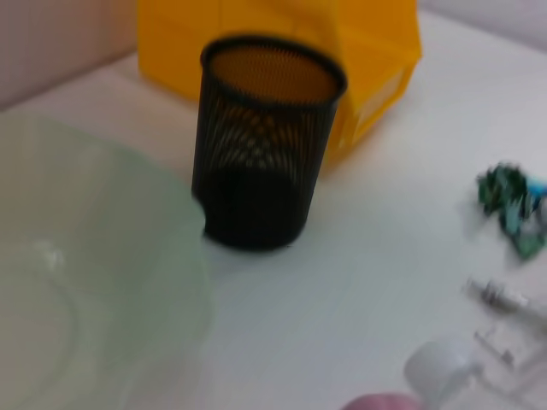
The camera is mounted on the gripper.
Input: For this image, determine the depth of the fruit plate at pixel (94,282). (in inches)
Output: 11.4
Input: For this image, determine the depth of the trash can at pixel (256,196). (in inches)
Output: 12.0
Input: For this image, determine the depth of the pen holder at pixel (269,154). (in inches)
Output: 11.3
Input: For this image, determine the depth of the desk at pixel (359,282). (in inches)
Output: 12.8
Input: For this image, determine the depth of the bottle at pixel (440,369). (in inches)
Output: 8.9
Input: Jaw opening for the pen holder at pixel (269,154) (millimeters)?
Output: 75
